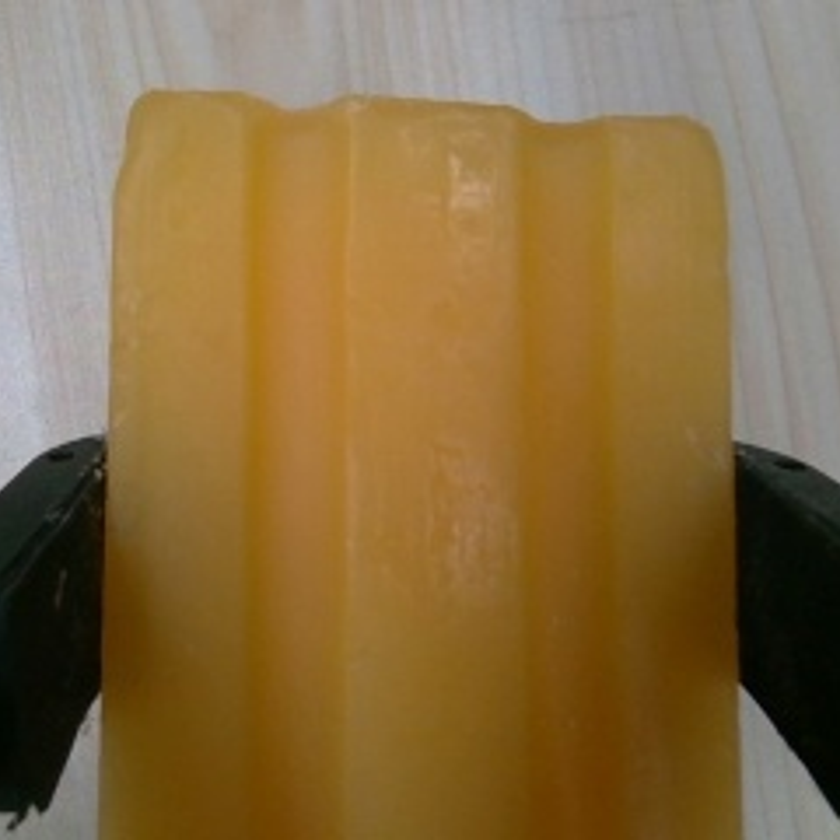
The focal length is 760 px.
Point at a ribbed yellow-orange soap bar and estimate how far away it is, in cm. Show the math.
Location: (421, 649)
Edge pixels: (110, 467), (729, 467)
Size in the image = 729 - 110 = 619 px
True size ~ 6.5 cm
Distance from the camera = focal length * true size / size in the image = 760 * 6.5 / 619 = 8.0 cm
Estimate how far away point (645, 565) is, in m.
0.08
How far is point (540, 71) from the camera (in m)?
0.18
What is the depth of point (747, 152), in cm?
18.2
